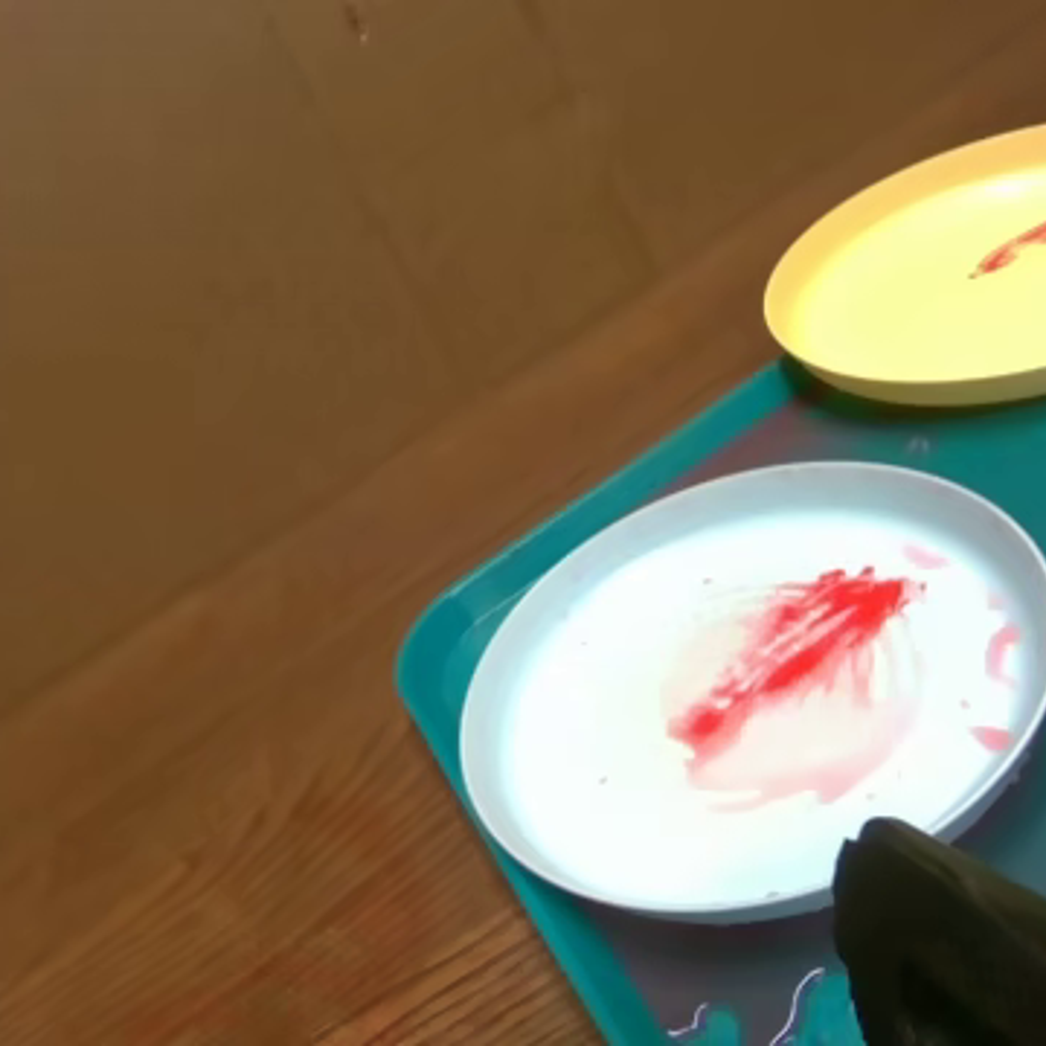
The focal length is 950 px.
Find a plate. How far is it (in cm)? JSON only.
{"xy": [765, 678], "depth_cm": 30.5}
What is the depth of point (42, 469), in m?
0.595
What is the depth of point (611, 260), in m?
0.629
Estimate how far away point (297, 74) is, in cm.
55.2
